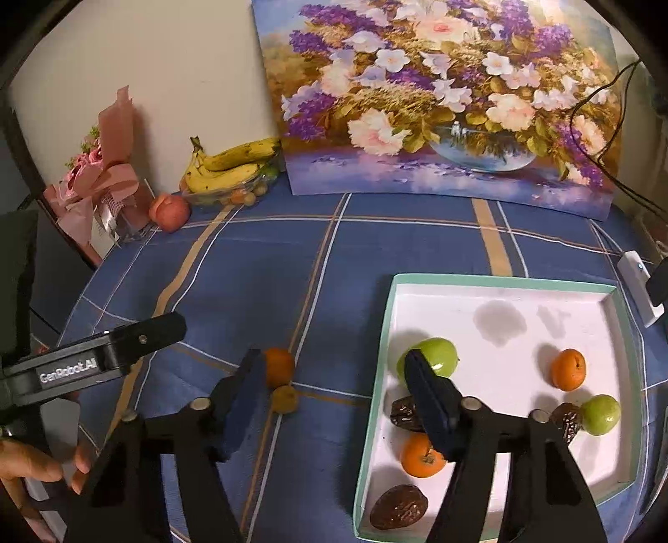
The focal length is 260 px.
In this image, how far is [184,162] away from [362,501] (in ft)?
2.219

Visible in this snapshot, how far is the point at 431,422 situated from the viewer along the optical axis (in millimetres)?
77

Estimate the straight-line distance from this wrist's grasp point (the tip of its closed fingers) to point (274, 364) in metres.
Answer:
0.101

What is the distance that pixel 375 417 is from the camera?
0.565 ft

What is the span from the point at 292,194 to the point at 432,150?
0.239 m

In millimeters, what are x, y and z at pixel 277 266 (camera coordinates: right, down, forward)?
(-68, -25, 315)

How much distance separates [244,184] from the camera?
39.1cm

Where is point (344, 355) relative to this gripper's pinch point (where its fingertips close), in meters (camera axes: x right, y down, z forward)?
(0.010, 0.027, 0.102)

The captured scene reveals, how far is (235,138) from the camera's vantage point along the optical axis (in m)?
0.424

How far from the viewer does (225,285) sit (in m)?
0.316

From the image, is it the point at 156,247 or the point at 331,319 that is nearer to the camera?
the point at 331,319

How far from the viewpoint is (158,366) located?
0.258m

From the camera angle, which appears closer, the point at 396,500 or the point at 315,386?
the point at 396,500

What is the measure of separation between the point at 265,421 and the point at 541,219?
442mm

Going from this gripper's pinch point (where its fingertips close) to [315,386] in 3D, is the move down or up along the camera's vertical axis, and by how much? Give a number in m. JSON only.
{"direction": "down", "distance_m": 0.053}

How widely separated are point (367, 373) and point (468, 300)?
0.123 metres

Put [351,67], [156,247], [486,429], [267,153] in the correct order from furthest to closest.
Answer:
1. [156,247]
2. [267,153]
3. [351,67]
4. [486,429]

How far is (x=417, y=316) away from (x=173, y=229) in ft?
1.549

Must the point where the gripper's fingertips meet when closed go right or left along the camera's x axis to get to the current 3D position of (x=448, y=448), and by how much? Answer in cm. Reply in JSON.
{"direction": "right", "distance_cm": 3.6}

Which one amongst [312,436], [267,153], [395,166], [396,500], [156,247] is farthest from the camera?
[156,247]

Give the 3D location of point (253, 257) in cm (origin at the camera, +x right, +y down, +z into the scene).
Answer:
(-10.7, -4.0, 33.6)

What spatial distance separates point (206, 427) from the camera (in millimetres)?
65

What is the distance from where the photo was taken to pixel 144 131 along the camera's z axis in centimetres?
41.7

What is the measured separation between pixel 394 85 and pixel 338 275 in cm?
26.9

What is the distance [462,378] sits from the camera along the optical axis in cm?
19.1

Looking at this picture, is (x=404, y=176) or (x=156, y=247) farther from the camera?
(x=156, y=247)

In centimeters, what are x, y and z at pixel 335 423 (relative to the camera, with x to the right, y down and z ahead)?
(0.3, 11.6, 19.5)
